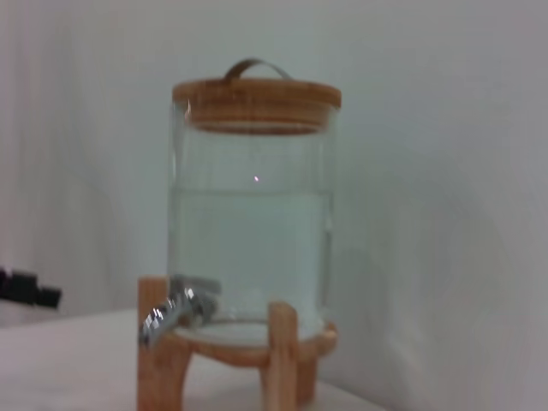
Range to the point at (152,123)? A rough figure will do.
Answer:
88 cm, roughly.
What's the distance from my viewpoint to the point at (260,370)? A rough figure will do.
Answer:
I'd estimate 43 cm.
i need the depth for the point at (506,325)
A rough figure will do.
Answer:
The point at (506,325) sits about 48 cm away.
what is distance of the point at (367,324) to the camera
A rough figure will do.
Answer:
Around 59 cm.
Which has the lower depth value, the point at (435,67) or the point at (69,181)?
Answer:
The point at (435,67) is closest.
